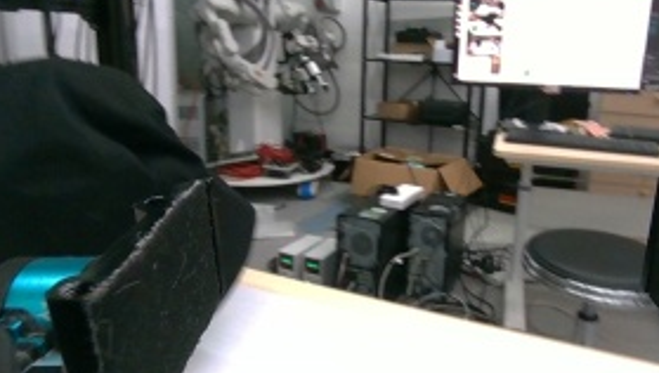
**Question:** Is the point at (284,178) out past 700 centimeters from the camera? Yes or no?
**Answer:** No.

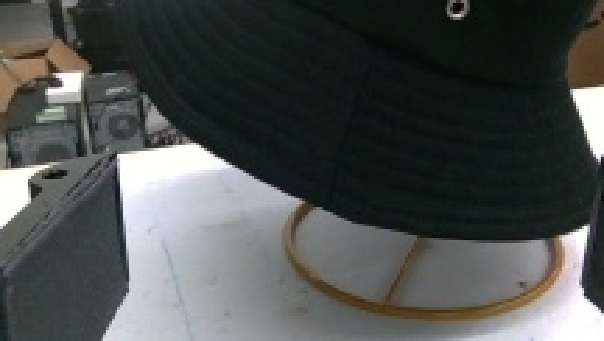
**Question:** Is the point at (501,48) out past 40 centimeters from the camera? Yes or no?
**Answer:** No.

